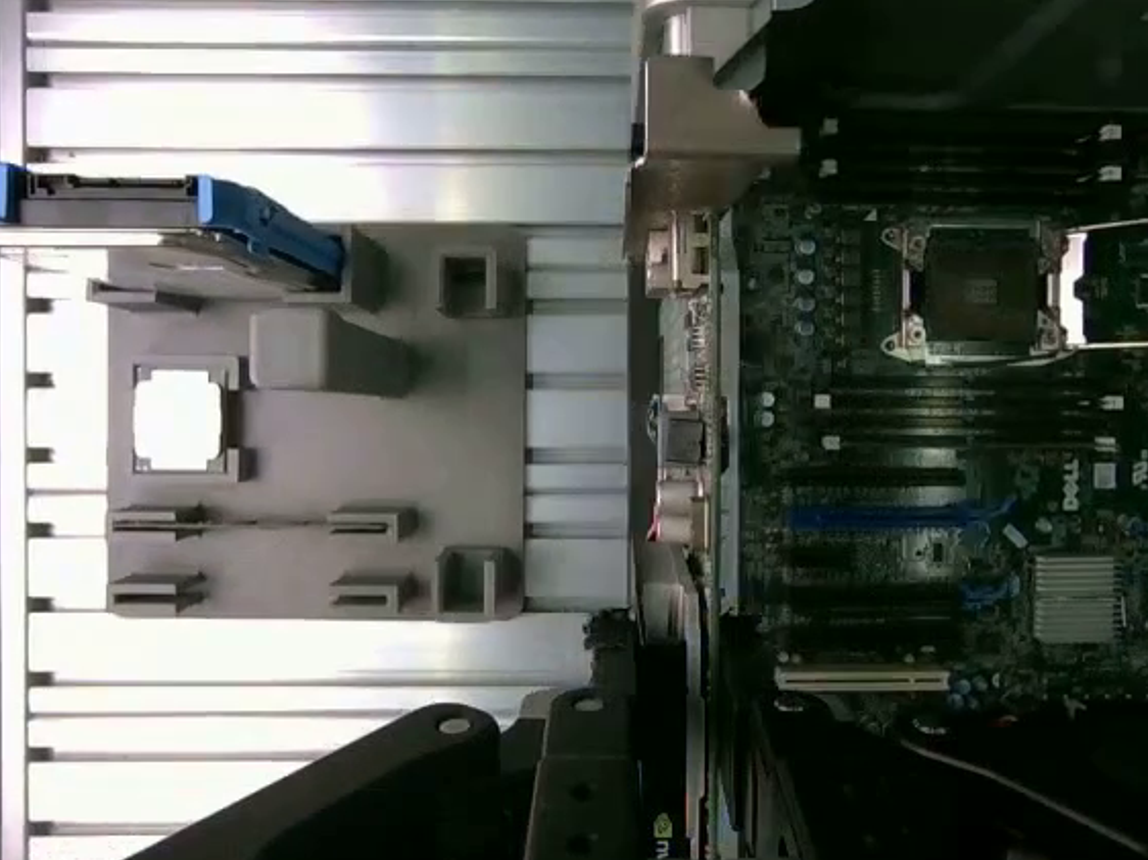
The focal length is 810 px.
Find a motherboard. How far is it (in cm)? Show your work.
Position in the image: (995, 476)
Opposite edges: (991, 210), (1002, 709)
Apparent size = sqrt((1002 - 991)**2 + (709 - 210)**2) = 499 px
Actual size ~ 25.8 cm
Distance from the camera = focal length * actual size / apparent size = 810 * 25.8 / 499 = 41.9 cm
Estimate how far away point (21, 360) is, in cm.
42.7
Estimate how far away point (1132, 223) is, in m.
0.384
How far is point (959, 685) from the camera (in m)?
0.410
